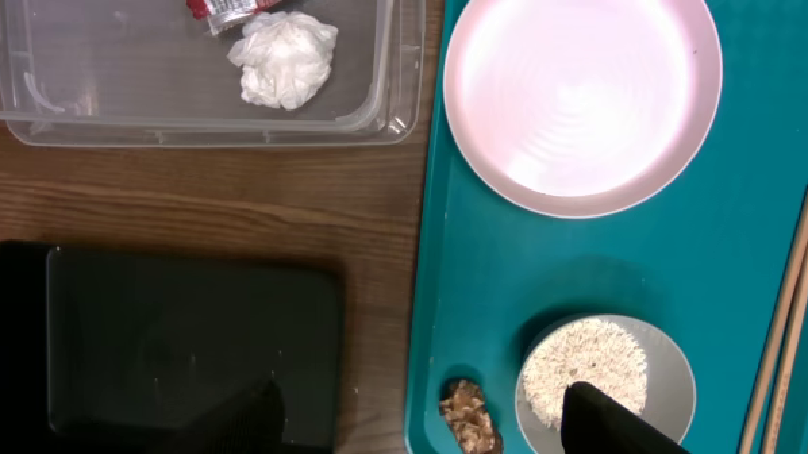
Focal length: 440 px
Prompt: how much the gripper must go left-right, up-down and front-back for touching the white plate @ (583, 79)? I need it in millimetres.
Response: Roughly 115 mm to the right, 41 mm up and 265 mm forward.

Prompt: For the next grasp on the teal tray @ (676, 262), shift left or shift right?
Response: Right, as far as I can tell.

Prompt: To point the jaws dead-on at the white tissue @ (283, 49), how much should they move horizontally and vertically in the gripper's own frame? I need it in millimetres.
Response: In the end effector's frame, pointing the fingers straight at the white tissue @ (283, 49) calls for a shift of 94 mm to the left and 61 mm up.

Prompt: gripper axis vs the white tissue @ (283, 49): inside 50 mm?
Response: nope

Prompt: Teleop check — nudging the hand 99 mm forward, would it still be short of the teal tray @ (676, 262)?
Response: yep

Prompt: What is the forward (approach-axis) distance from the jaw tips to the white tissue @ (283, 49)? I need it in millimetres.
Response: 248 mm.

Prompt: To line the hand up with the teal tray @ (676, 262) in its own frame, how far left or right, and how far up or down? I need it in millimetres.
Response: The in-plane displacement from the gripper axis to the teal tray @ (676, 262) amounts to 190 mm to the right and 85 mm down.

